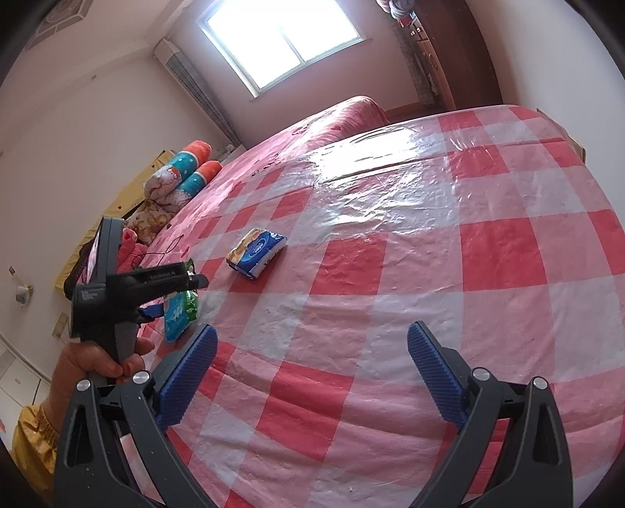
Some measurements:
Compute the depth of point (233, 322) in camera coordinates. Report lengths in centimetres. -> 21.8 centimetres
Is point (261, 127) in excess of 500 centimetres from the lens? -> no
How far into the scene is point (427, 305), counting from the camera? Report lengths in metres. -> 0.129 metres
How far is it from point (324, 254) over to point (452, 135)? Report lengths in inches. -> 8.2 inches
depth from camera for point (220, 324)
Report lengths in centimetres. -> 22.6 centimetres
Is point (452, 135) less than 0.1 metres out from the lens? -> no
